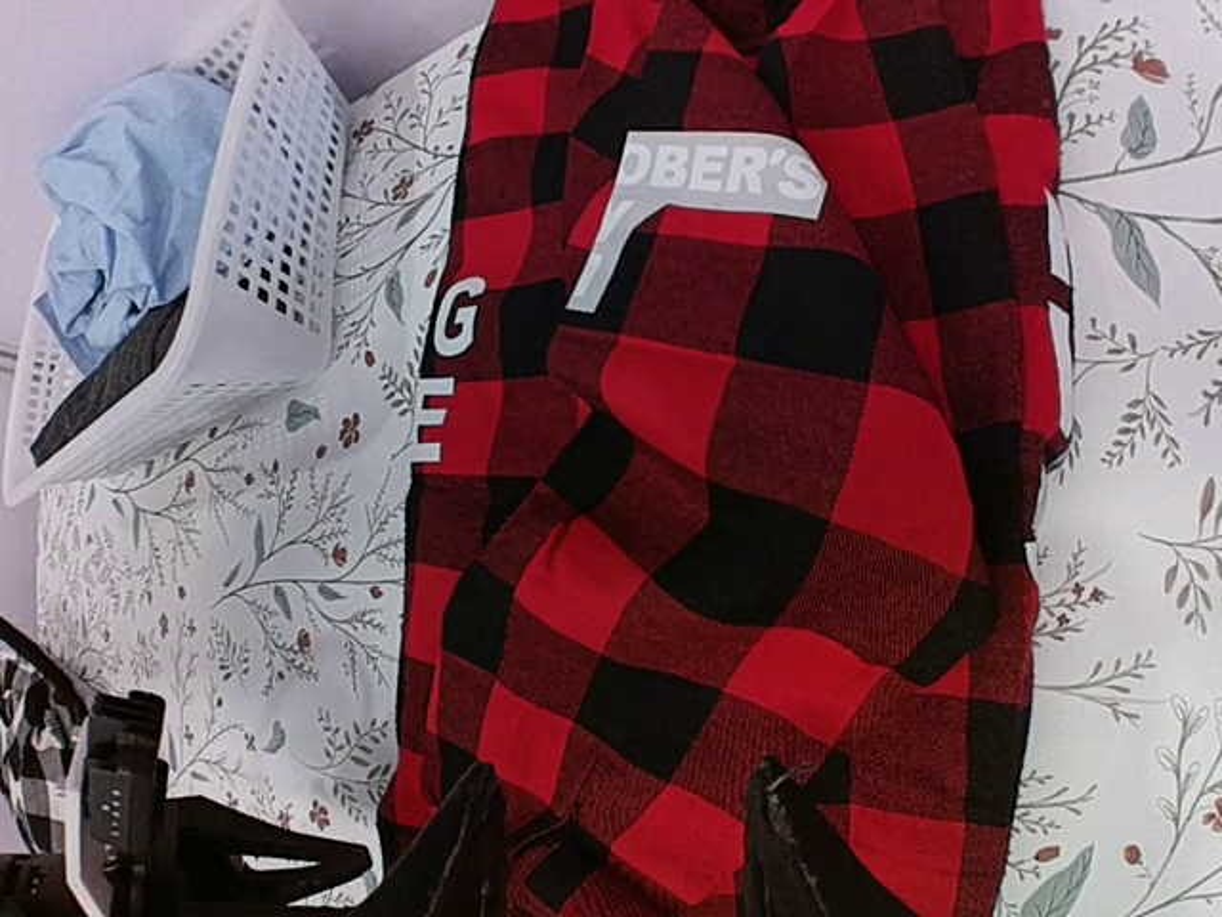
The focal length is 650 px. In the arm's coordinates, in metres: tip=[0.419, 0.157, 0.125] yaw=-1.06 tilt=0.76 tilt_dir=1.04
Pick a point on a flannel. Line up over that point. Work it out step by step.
Flannel: pixel (728, 488)
Where the gripper would land: (767, 691)
Error right in the picture ≈ -0.004 m
Error up in the picture ≈ 0.058 m
Picture right, in the arm's axes = (cos(yaw), sin(yaw)) = (cos(-1.06), sin(-1.06)) = (0.489, -0.872)
Picture up, in the arm's axes = (-sin(yaw), cos(yaw)) = (0.872, 0.489)
Move = error right * picture right + error up * picture up = -0.004 * (0.489, -0.872) + 0.058 * (0.872, 0.489) = (0.049, 0.032) m
Goal = tip + move = (0.419, 0.157) + (0.049, 0.032) = (0.468, 0.189) m
Length of the move = sqrt(0.049^2 + 0.032^2) = 0.059 m
Lined up before moving (within 0.02 m)? 0.059 >= 0.02, so no
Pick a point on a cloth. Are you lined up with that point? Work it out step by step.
Cloth: pixel (125, 182)
Where the gripper would land: (767, 691)
Error right in the picture ≈ -0.311 m
Error up in the picture ≈ 0.247 m
Picture right, in the arm's axes = (cos(yaw), sin(yaw)) = (cos(-1.06), sin(-1.06)) = (0.489, -0.872)
Picture up, in the arm's axes = (-sin(yaw), cos(yaw)) = (0.872, 0.489)
Move = error right * picture right + error up * picture up = -0.311 * (0.489, -0.872) + 0.247 * (0.872, 0.489) = (0.063, 0.392) m
Goal = tip + move = (0.419, 0.157) + (0.063, 0.392) = (0.482, 0.549) m
Length of the move = sqrt(0.063^2 + 0.392^2) = 0.397 m
Lined up (within 0.02 m)? 0.397 >= 0.02, so no
